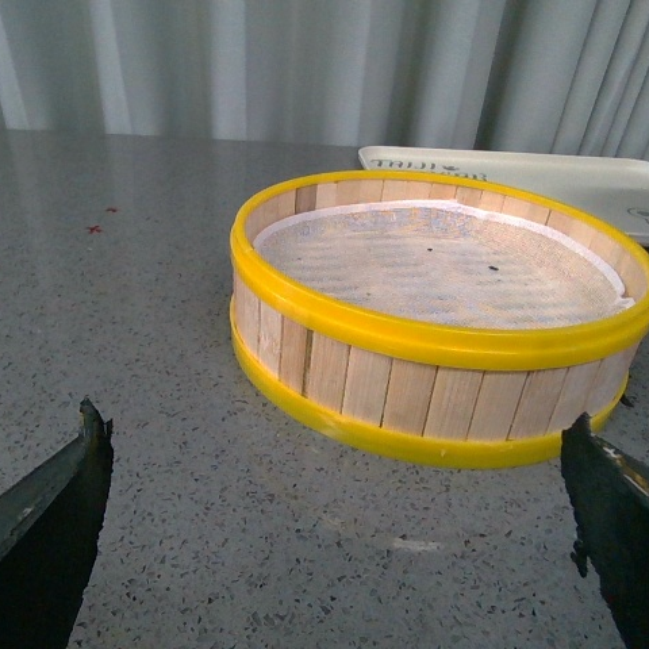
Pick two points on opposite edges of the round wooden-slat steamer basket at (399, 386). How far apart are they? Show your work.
True span: about 18.2 cm
Edges: (234, 289), (636, 349)
Apparent span = sqrt((636 - 234)^2 + (349 - 289)^2) = 406 px
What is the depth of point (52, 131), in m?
0.73
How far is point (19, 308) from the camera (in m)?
0.33
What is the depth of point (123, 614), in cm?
17.0
